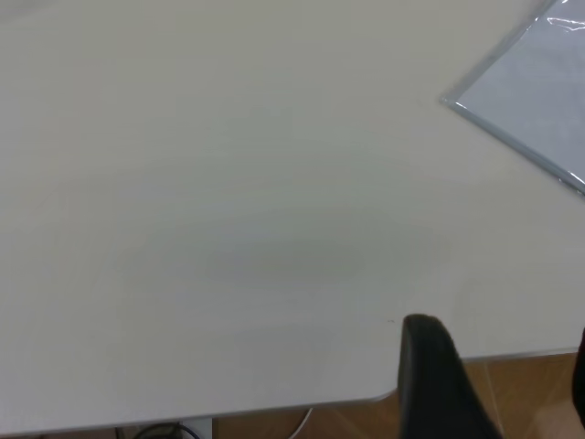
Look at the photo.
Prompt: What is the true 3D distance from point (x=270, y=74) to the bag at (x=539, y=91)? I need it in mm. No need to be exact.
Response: I get 273 mm.

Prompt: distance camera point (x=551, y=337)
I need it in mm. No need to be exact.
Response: I'd estimate 461 mm.

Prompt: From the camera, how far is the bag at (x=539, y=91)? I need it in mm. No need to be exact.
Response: It's roughly 570 mm from the lens.

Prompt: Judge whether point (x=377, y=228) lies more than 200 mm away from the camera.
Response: Yes

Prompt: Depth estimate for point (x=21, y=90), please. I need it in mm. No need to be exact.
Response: Its depth is about 570 mm.

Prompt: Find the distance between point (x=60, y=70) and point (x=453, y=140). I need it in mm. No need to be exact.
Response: Somewhere around 403 mm.

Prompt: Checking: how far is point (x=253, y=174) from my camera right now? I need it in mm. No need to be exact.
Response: Maybe 529 mm.

